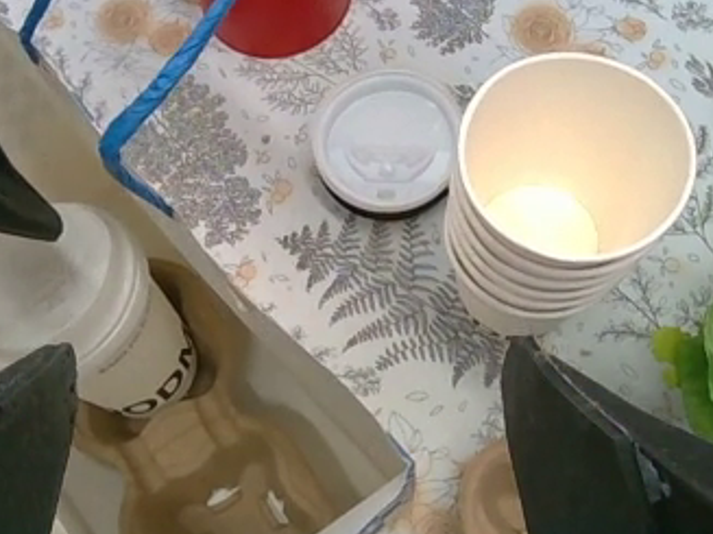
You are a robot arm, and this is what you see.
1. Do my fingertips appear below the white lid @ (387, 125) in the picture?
Yes.
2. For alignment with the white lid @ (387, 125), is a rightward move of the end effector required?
Yes
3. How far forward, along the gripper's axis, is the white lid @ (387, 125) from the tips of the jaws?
About 31.6 cm along the axis.
